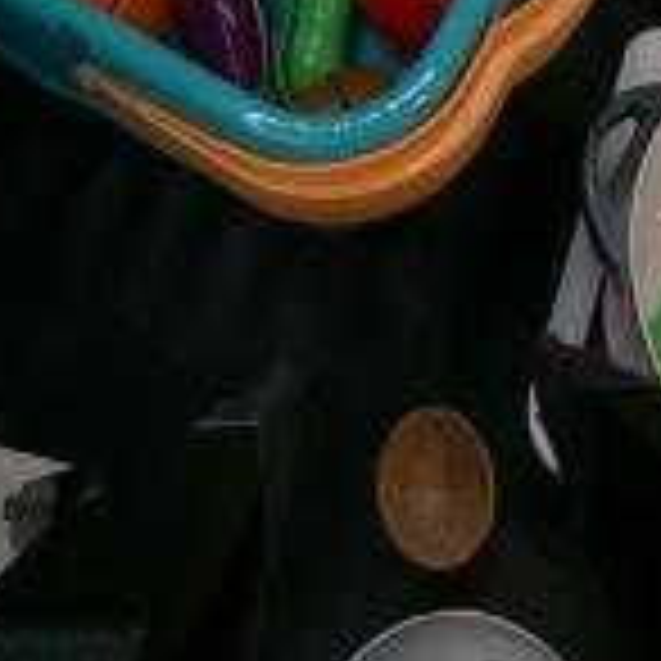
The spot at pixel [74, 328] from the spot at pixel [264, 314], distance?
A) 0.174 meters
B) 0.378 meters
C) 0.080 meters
C) 0.080 meters
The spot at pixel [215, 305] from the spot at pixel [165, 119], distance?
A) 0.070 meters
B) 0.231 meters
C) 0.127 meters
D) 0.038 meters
C) 0.127 meters
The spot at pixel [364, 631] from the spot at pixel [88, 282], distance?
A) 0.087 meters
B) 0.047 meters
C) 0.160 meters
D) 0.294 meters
C) 0.160 meters
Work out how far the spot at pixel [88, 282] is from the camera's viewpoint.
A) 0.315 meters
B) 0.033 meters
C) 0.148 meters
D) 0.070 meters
A) 0.315 meters
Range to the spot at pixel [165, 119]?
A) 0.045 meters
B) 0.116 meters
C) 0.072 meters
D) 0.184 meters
D) 0.184 meters
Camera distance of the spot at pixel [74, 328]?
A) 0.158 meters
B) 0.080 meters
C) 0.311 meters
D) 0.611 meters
C) 0.311 meters
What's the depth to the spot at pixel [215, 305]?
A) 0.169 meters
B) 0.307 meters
B) 0.307 meters
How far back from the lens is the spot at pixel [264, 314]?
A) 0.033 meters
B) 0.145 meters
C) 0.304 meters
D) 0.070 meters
C) 0.304 meters
